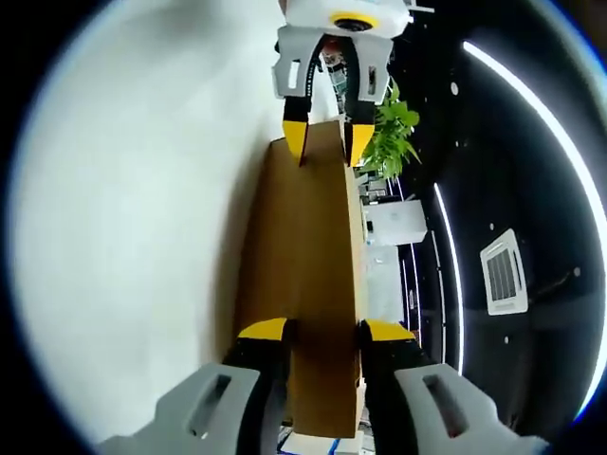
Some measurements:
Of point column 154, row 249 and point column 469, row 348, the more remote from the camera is point column 469, row 348.
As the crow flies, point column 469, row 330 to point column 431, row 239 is 2.61 m.
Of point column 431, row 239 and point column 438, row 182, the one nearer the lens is point column 438, row 182.
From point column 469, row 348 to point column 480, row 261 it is 1.74 m.
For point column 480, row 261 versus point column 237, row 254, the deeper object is point column 480, row 261.
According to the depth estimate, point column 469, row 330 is 2.59 m from the camera.
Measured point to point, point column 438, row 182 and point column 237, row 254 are 4.49 m apart.
